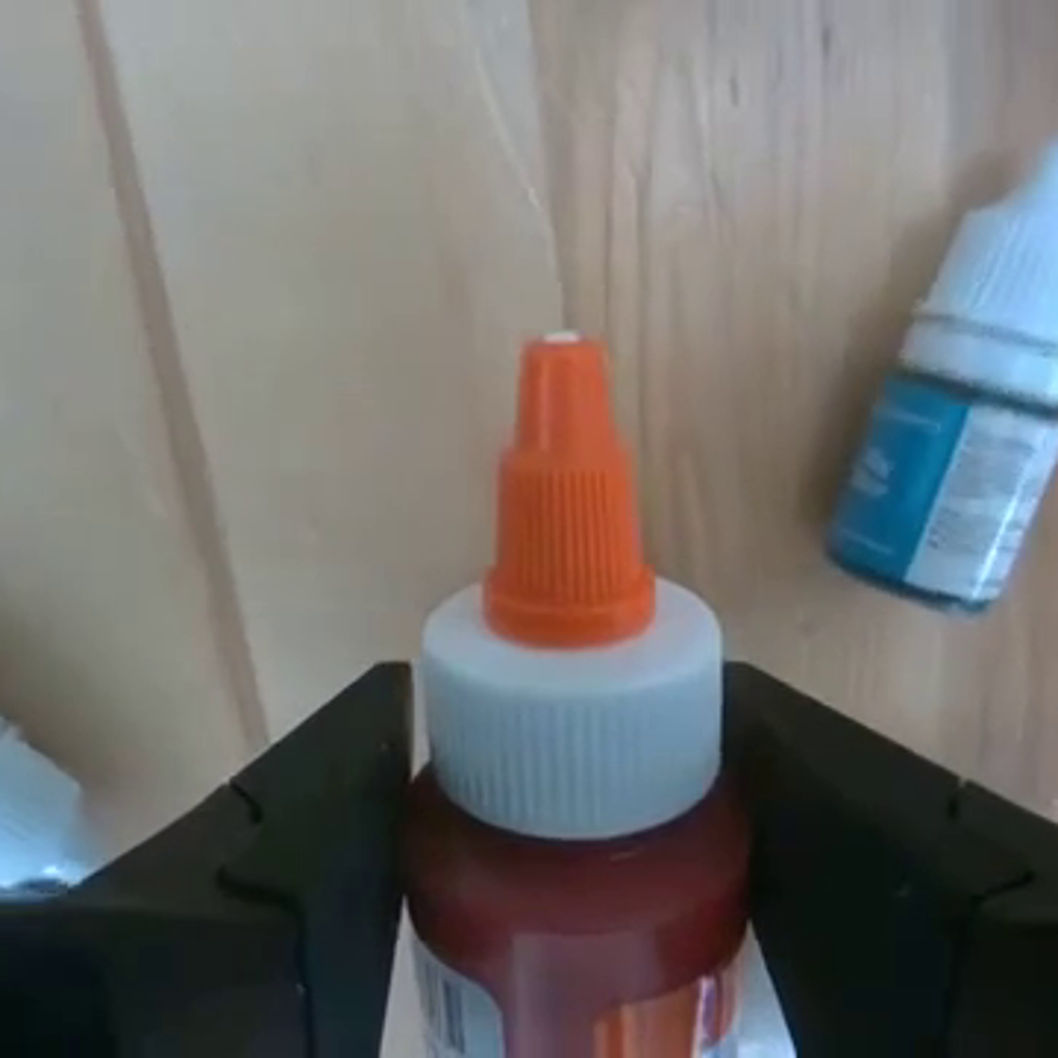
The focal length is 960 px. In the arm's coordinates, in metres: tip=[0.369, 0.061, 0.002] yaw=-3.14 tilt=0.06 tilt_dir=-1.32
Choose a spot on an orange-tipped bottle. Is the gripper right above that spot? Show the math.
Orange-tipped bottle: at (574, 794)
Spot straight below the gripper: (561, 698)
Gap right in the picture: about -0.001 m
Gap up in the picture: about 0.006 m (as if seen from straight overhead; perspective puts the point's pixel below the landing spot)
Picture right, in the arm's axes = (cos(yaw), sin(yaw)) = (cos(-3.14), sin(-3.14)) = (-1.000, -0.002)
Picture up, in the arm's axes = (-sin(yaw), cos(yaw)) = (0.002, -1.000)
Move = gap right * picture right + gap up * picture up = -0.001 * (-1.000, -0.002) + 0.006 * (0.002, -1.000) = (0.001, -0.006) m
Target = tip + move = (0.369, 0.061) + (0.001, -0.006) = (0.370, 0.055) m
Length of the move = sqrt(0.001^2 + (-0.006)^2) = 0.006 m
Lined up (within 0.02 m)? 0.006 < 0.02, so yes
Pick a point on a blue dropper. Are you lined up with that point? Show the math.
Blue dropper: at (974, 442)
Spot straight below the gripper: (561, 698)
Gap right in the picture: about 0.041 m
Gap up in the picture: about 0.031 m
Picture right, in the arm's axes = (cos(yaw), sin(yaw)) = (cos(-3.14), sin(-3.14)) = (-1.000, -0.002)
Picture up, in the arm's axes = (-sin(yaw), cos(yaw)) = (0.002, -1.000)
Move = gap right * picture right + gap up * picture up = 0.041 * (-1.000, -0.002) + 0.031 * (0.002, -1.000) = (-0.041, -0.031) m
Target = tip + move = (0.369, 0.061) + (-0.041, -0.031) = (0.328, 0.030) m
Length of the move = sqrt((-0.041)^2 + (-0.031)^2) = 0.051 m
Lined up (within 0.02 m)? 0.051 >= 0.02, so no
